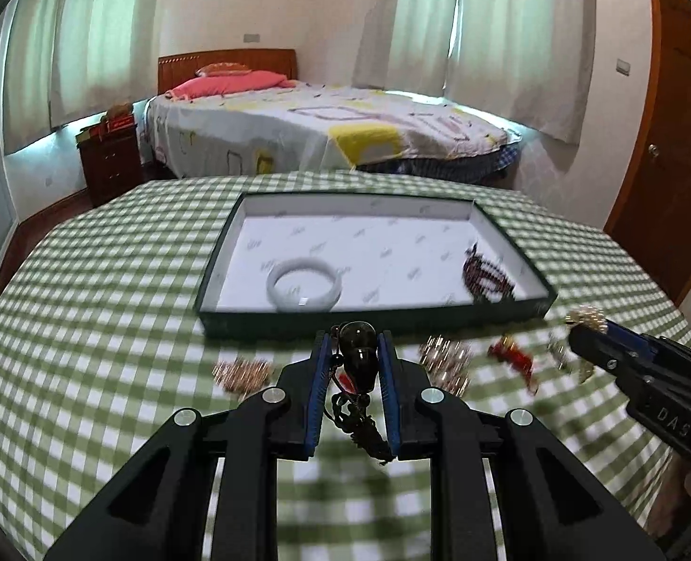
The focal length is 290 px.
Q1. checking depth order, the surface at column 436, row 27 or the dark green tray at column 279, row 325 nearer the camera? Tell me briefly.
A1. That's the dark green tray at column 279, row 325.

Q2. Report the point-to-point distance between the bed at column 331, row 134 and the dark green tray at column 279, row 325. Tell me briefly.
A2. Around 17.9 inches.

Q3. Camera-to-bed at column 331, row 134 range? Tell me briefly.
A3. It's 20.9 inches away.

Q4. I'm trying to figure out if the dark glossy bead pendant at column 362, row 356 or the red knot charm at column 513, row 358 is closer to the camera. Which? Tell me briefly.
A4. The dark glossy bead pendant.

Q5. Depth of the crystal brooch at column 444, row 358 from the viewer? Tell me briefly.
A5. 8.1 inches or so.

